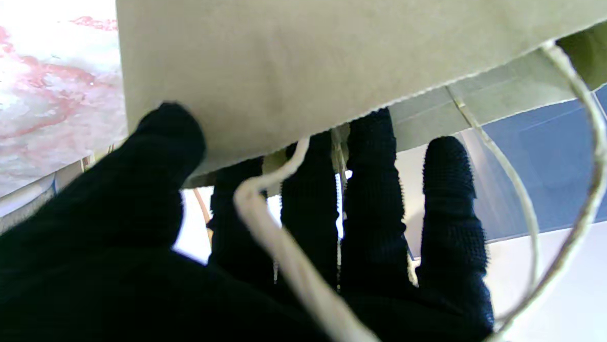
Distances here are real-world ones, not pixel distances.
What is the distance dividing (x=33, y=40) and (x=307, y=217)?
0.428 meters

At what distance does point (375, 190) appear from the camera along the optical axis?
10.3 centimetres

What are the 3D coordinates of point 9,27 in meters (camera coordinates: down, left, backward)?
(-0.158, 0.327, -0.298)

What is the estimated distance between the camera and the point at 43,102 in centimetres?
42.9

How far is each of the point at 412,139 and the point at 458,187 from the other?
0.078 metres

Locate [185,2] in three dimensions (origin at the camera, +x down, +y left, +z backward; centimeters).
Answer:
(-6.5, 4.6, -10.6)

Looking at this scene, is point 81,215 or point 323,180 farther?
point 323,180

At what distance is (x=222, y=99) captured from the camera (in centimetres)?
10.3

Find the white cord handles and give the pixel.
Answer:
(273, 230)

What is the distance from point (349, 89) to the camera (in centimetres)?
9.6

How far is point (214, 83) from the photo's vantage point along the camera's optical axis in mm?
103

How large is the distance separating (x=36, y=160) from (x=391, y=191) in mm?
779

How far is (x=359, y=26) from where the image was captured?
0.094 meters

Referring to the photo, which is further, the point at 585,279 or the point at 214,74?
the point at 585,279

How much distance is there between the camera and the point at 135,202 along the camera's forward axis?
0.203ft

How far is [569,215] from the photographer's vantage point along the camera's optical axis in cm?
39.3

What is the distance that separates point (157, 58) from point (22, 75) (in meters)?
0.420
